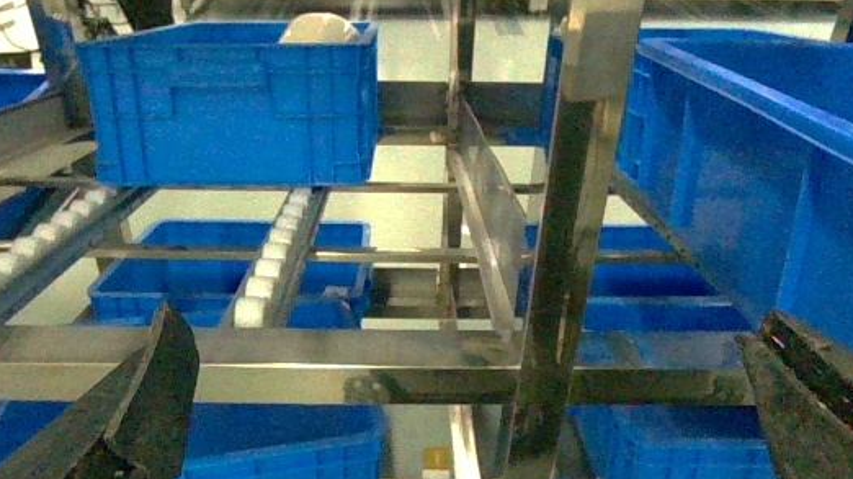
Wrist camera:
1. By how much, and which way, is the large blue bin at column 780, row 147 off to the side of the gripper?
Right by 23.5 centimeters
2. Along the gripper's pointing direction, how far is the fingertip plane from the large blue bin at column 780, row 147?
Roughly 32.4 centimeters
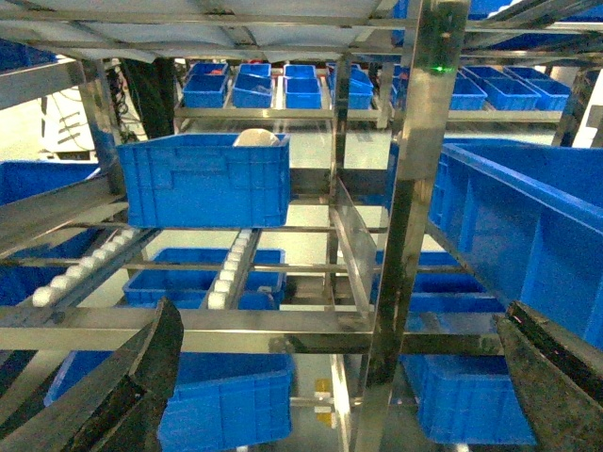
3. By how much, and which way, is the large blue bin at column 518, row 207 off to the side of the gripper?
Right by 24.1 centimeters
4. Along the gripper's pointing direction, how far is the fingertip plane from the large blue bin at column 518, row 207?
Roughly 33.4 centimeters
